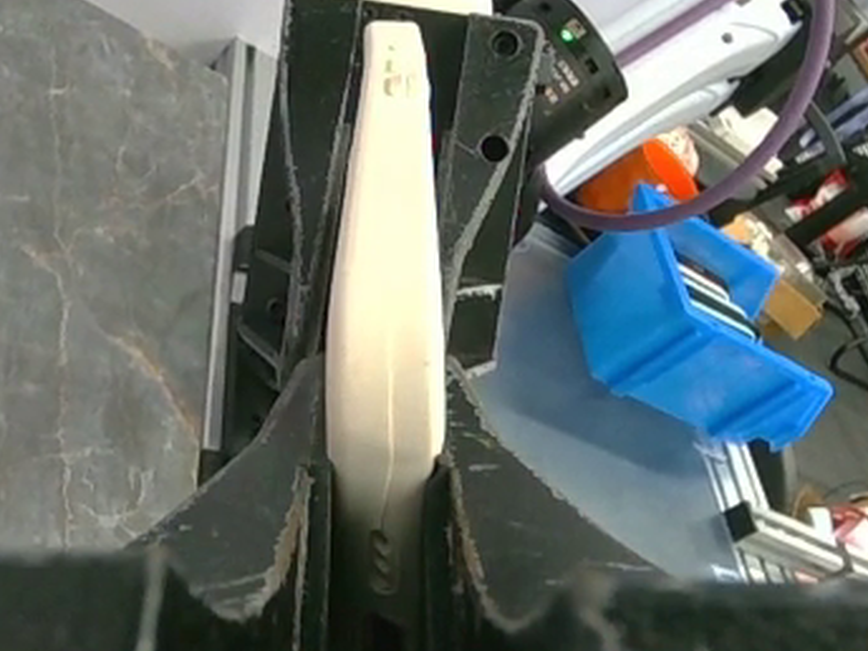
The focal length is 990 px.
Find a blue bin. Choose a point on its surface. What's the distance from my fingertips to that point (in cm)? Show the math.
Where the fingertips would meet: pixel (384, 372), depth ≈ 14.9 cm
Blue bin: pixel (659, 351), depth ≈ 80.3 cm
Forward = object depth − fingertip depth = 80.3 − 14.9 = 65.4 cm
Right of the fingertips ≈ 21.6 cm
Down from the fingertips ≈ 6.6 cm
Distance = √(forward² + right² + down²) = √(65.4² + 21.6² + 6.6²) = 69.2 cm
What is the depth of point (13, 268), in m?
0.525
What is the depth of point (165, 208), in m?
0.630
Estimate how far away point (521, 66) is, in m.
0.274
